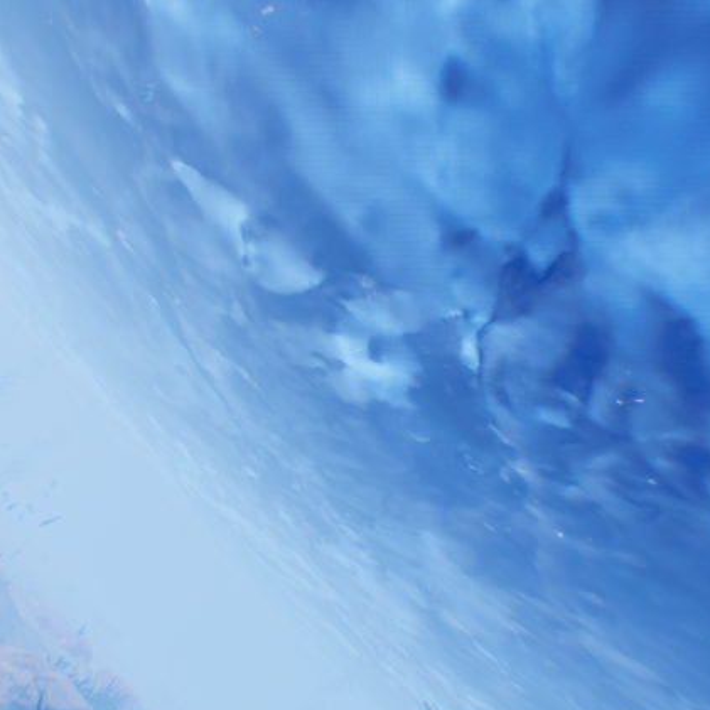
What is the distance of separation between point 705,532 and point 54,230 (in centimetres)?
2899

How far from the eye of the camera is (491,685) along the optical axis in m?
22.9

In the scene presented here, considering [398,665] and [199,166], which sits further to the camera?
[398,665]

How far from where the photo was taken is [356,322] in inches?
512

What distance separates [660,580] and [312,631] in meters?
47.7

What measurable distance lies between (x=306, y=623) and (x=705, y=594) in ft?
157

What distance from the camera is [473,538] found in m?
15.7

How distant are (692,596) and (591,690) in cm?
808

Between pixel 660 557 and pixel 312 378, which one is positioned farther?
pixel 312 378

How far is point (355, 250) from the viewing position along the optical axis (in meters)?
11.4

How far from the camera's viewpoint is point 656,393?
8.35 meters

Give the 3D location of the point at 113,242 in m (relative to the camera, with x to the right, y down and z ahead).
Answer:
(-9.72, -4.51, 21.81)

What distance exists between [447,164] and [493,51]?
1.76 meters

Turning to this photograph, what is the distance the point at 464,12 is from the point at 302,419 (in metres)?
14.3

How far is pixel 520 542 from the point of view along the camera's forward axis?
13.9m

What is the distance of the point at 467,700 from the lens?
27180 mm

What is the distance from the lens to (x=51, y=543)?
196ft

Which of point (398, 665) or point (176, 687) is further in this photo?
point (176, 687)

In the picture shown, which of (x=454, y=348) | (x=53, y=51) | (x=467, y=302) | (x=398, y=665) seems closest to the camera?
(x=467, y=302)

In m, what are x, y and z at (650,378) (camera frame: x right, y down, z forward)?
(4.49, 0.37, 8.27)

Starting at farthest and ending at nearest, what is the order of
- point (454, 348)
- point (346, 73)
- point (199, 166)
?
point (199, 166) > point (454, 348) > point (346, 73)

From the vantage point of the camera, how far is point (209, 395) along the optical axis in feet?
84.5

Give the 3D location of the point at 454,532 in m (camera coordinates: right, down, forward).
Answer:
(3.02, 5.40, 16.24)
